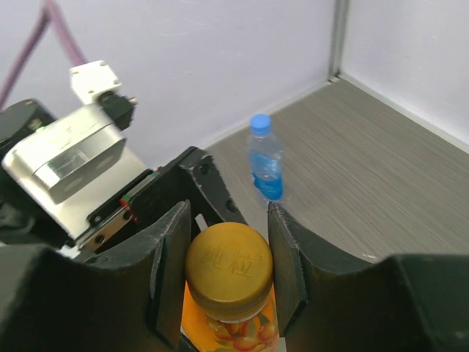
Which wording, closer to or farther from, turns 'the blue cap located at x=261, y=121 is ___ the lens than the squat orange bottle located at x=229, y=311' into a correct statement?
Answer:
Farther from
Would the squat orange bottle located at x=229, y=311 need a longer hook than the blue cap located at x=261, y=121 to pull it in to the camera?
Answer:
No
